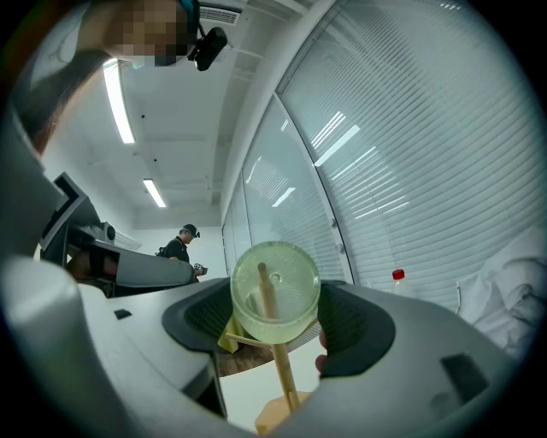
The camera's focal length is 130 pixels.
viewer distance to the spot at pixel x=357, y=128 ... 38.3 centimeters
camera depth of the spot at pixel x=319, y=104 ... 52.2 centimeters
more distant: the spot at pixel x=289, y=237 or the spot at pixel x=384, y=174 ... the spot at pixel x=289, y=237
